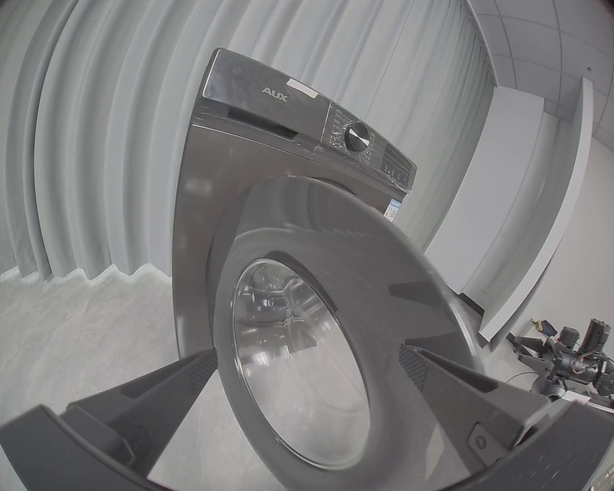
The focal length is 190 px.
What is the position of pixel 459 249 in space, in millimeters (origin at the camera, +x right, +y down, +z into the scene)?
(1968, 40, 2118)

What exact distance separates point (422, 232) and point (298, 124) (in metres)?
2.252

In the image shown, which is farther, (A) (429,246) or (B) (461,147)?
(A) (429,246)

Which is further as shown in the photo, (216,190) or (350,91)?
(350,91)

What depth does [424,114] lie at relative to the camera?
114.1cm

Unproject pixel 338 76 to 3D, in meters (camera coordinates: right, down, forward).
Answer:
(0.152, -0.800, 0.735)

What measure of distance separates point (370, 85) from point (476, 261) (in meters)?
2.372

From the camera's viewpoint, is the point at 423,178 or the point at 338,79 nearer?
the point at 338,79

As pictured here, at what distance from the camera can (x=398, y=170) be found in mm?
493

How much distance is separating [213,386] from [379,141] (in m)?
0.881

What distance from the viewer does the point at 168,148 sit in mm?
591

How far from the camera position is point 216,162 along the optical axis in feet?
0.920

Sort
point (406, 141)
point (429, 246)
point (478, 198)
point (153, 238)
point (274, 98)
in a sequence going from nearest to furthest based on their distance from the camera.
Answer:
1. point (274, 98)
2. point (153, 238)
3. point (406, 141)
4. point (478, 198)
5. point (429, 246)

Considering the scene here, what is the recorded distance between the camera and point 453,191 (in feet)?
6.556

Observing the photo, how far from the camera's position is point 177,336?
16.43 inches

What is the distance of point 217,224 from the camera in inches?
13.17

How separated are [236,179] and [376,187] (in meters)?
0.348

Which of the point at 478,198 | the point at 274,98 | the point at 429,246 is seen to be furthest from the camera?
the point at 429,246

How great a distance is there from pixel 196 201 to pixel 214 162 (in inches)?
2.79

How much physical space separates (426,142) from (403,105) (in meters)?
0.456

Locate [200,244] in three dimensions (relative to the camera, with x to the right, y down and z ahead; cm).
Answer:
(-20.0, -0.4, 33.4)

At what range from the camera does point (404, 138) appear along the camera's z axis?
1176 mm

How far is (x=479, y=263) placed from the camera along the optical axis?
194.7cm
